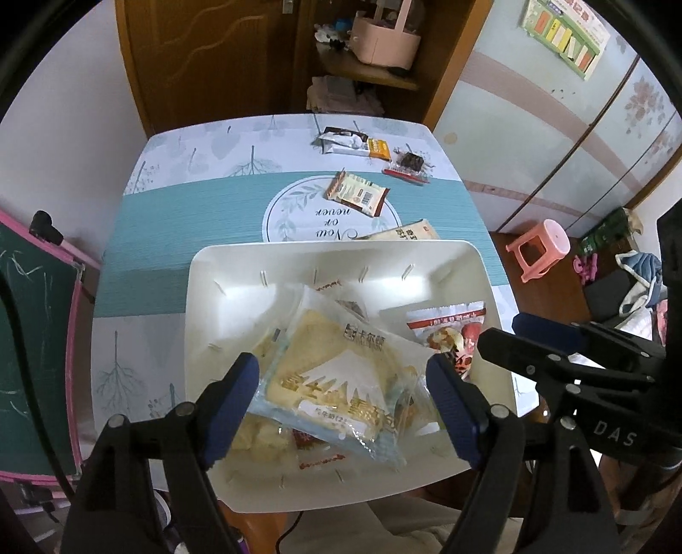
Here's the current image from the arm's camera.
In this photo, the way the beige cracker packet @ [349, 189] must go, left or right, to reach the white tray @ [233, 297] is left.
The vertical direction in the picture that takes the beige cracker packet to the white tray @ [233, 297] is down.
